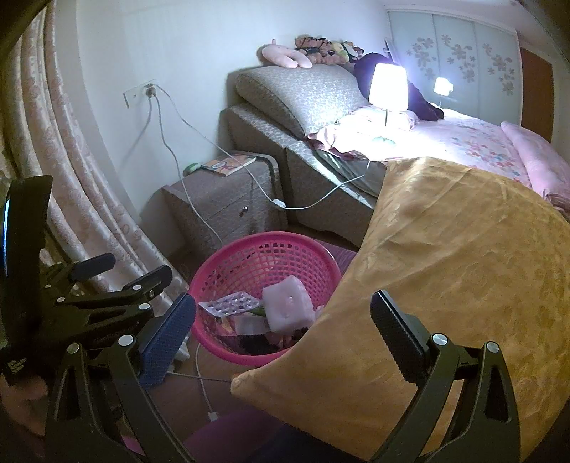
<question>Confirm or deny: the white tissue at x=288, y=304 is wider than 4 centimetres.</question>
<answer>Yes.</answer>
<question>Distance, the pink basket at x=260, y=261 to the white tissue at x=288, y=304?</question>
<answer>8.7 centimetres or so.</answer>
